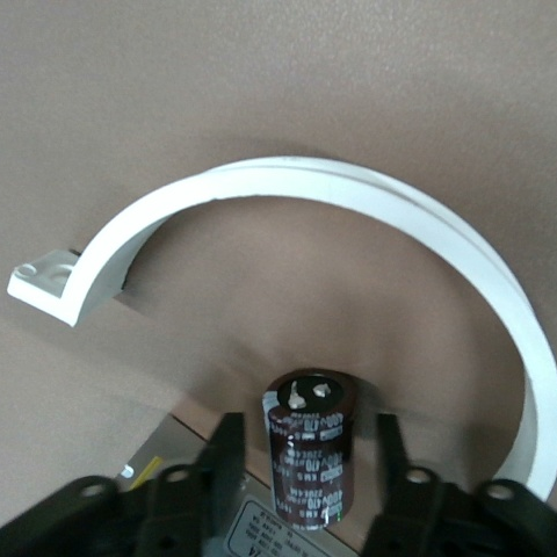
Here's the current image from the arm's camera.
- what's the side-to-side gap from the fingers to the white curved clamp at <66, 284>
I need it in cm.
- left 7.3 cm
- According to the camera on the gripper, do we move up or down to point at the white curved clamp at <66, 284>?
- up
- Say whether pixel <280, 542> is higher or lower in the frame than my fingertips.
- lower
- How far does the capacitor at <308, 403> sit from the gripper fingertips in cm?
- 3.2 cm
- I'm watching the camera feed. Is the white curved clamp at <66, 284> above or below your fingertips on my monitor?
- above
